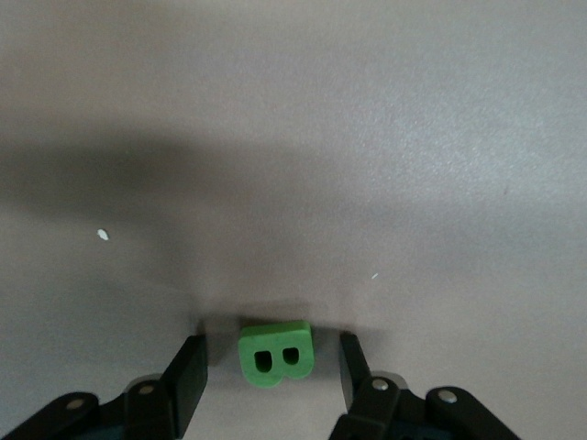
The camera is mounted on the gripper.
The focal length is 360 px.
Query: Estimate depth: the spot at 481,378. (Unit: inches) Round it.
Result: 6 inches
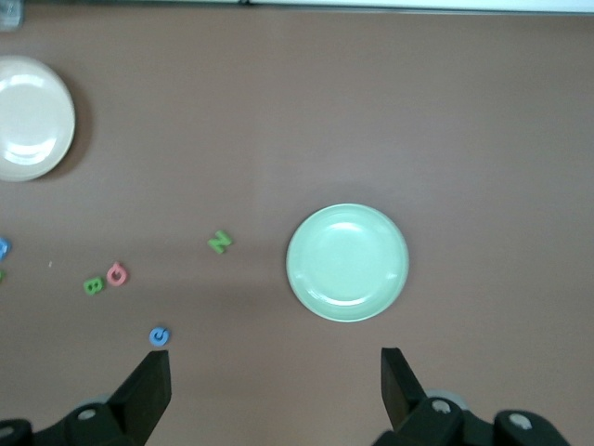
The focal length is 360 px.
Query: Estimate depth: the spot at 164,238. (Unit: inches) Round it.
Result: 25 inches
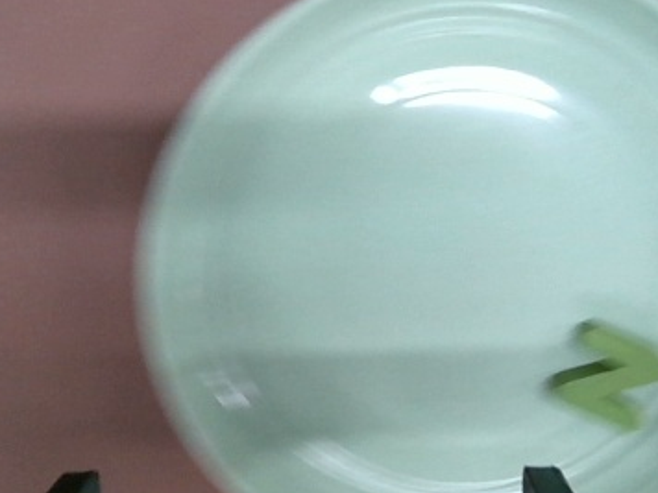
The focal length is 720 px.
Query: Estimate depth: the spot at 455,78. (Unit: inches) Round it.
Result: 9 inches
